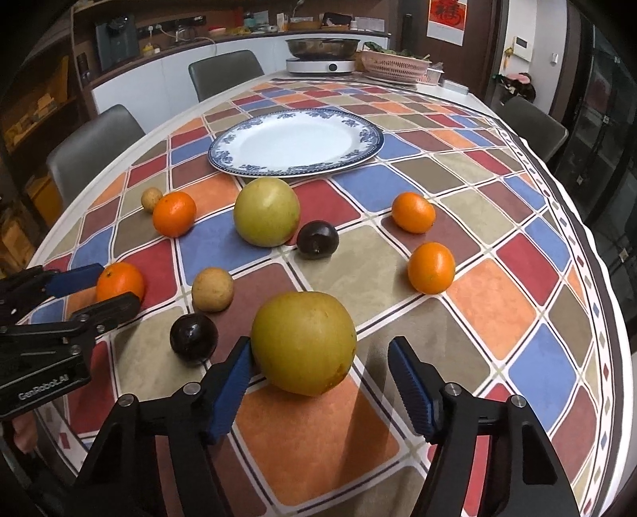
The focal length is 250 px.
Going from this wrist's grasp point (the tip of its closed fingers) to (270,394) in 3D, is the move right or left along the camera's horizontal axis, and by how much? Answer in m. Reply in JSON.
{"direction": "left", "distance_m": 0.028}

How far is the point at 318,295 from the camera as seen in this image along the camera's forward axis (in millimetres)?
106

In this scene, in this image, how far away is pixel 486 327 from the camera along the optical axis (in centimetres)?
13.6

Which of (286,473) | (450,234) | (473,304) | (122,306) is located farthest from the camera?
(450,234)

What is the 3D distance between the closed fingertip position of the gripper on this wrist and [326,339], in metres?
0.037

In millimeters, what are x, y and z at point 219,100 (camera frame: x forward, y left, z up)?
(477, 268, 453)

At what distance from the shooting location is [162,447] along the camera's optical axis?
9.1cm

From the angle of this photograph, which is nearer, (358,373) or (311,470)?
(311,470)

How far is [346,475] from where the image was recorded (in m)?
0.091

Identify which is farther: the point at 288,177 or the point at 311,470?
the point at 288,177

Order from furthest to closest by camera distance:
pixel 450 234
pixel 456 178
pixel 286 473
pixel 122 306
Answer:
pixel 456 178 > pixel 450 234 > pixel 122 306 > pixel 286 473

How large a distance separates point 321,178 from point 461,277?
15.5 centimetres

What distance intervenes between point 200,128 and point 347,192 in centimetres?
33.9

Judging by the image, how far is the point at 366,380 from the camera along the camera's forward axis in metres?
0.121

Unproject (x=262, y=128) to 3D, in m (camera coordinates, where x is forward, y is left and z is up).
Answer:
(0.303, 0.086, 0.211)

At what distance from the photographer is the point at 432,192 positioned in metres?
0.218

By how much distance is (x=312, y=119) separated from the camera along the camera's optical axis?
0.316 metres

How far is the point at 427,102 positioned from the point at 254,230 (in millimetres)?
590

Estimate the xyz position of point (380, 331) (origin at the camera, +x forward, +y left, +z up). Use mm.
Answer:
(138, -34, -34)

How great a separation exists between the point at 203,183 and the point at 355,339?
0.747ft

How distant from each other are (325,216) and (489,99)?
2.370 m

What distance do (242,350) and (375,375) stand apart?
0.071 meters

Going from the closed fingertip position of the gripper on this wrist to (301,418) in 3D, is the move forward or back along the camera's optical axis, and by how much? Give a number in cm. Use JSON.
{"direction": "back", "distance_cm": 2.0}

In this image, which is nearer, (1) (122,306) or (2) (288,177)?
(1) (122,306)

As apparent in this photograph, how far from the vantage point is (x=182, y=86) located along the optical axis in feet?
2.579

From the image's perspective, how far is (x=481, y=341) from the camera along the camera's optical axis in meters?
0.131

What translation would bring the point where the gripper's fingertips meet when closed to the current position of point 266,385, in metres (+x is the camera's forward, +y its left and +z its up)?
(-0.010, 0.031, -0.023)
